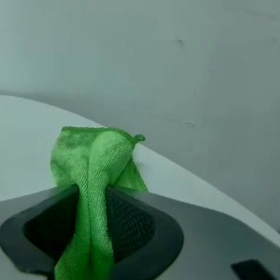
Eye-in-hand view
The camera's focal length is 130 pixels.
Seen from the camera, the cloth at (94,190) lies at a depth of 10.4 centimetres.
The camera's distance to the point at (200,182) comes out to 15.8 centimetres.
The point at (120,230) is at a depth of 9.3 centimetres.
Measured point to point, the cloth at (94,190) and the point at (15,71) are 34.7 centimetres apart.
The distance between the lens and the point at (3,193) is 8.6 centimetres.
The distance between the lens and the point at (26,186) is 10.1 centimetres.
